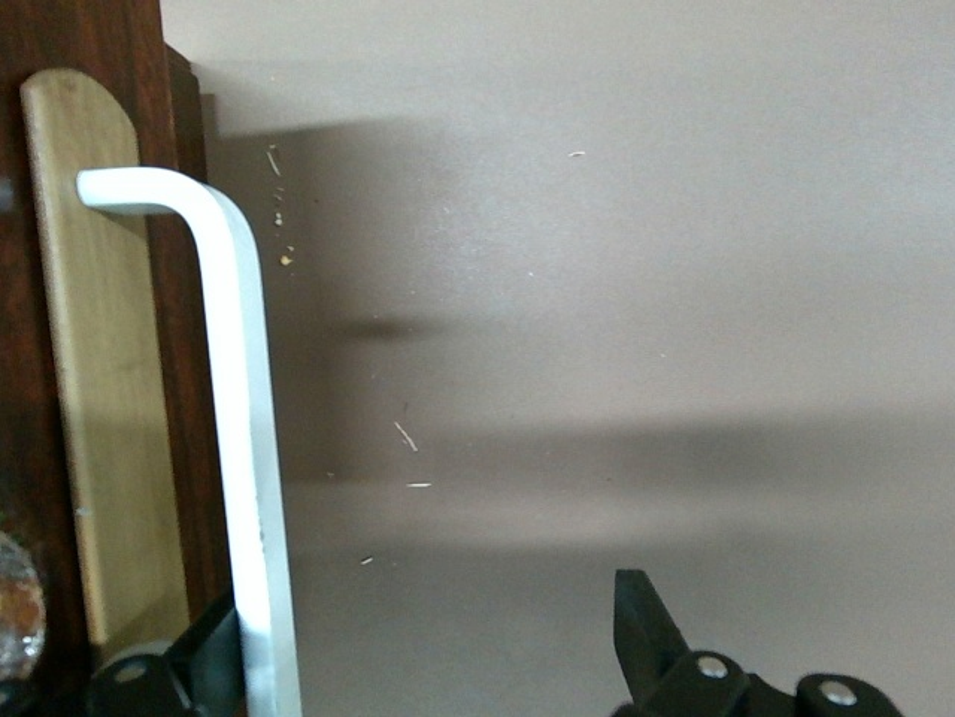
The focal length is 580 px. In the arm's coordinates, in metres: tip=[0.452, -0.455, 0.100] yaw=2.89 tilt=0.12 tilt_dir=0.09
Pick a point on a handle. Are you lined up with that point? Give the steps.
Handle: at (240, 420)
Spot straight below the gripper: (485, 468)
Gap right in the picture ≈ -0.035 m
Gap up in the picture ≈ 0.056 m
Picture right, in the arm's axes = (cos(yaw), sin(yaw)) = (cos(2.89), sin(2.89)) = (-0.969, 0.249)
Picture up, in the arm's axes = (-sin(yaw), cos(yaw)) = (-0.249, -0.969)
Move = gap right × picture right + gap up × picture up = -0.035 × (-0.969, 0.249) + 0.056 × (-0.249, -0.969) = (0.020, -0.063) m
New position = tip + move = (0.452, -0.455) + (0.020, -0.063) = (0.472, -0.518) m
Length of the move = √(0.020² + (-0.063)²) = 0.066 m
Lined up (within 0.02 m)? 0.066 ≥ 0.02, so no
